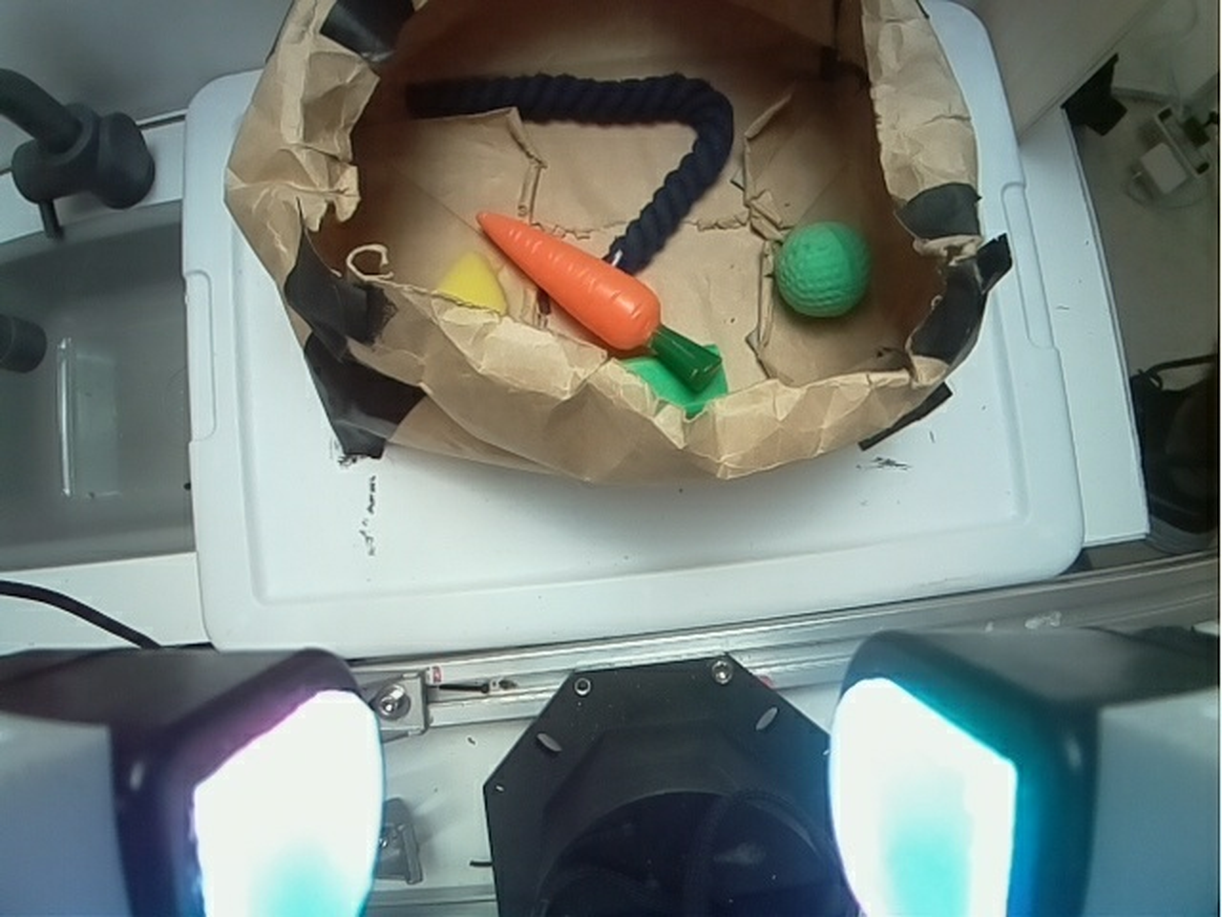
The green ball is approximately 3.9 cm in width.
